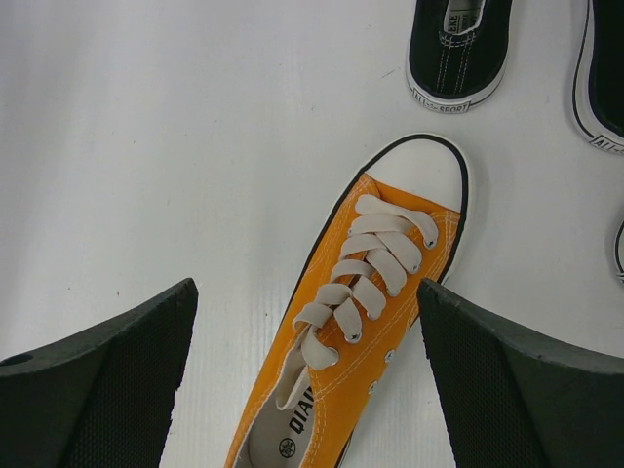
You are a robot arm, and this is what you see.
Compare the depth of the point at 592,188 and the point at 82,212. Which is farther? The point at 82,212
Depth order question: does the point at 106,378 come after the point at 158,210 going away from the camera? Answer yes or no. No
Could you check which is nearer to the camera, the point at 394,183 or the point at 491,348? The point at 491,348
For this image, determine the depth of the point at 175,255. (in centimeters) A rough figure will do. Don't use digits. Thirty-one centimetres
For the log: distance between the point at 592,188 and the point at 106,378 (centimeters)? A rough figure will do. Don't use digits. Twenty-seven centimetres
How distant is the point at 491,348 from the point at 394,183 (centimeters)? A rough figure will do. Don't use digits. Fifteen centimetres
